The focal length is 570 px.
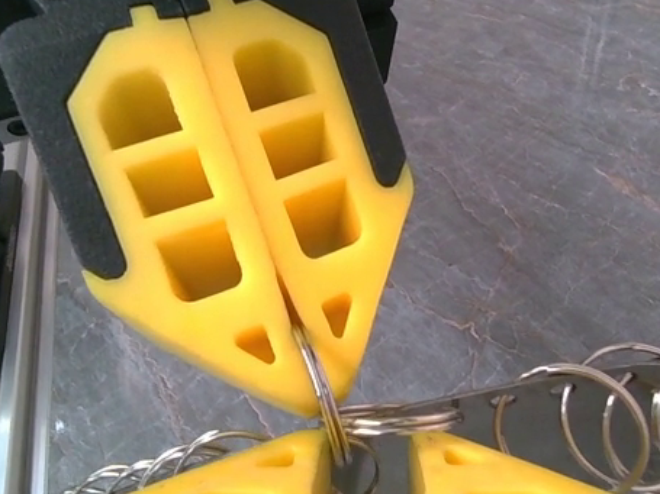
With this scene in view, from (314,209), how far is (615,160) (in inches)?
14.94

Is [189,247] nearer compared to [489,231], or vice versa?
[189,247]

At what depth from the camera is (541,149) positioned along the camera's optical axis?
1.388 ft

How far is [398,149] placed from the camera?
0.092 meters

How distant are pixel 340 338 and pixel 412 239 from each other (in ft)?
0.971

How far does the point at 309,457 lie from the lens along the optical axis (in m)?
0.080

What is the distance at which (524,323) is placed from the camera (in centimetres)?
32.1

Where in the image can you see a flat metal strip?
(654, 393)

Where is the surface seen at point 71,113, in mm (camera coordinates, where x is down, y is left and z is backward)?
(-19, 37, -84)

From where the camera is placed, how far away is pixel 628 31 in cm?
52.2

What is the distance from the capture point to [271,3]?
90mm

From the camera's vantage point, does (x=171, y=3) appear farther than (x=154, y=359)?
No

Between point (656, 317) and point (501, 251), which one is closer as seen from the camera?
point (656, 317)

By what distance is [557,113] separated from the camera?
1.476 ft

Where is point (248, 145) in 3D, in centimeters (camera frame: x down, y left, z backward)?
(-1.6, 1.2, -8.8)

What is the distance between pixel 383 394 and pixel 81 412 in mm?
172

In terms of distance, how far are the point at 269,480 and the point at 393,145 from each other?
53 millimetres

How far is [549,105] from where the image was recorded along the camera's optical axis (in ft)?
1.507
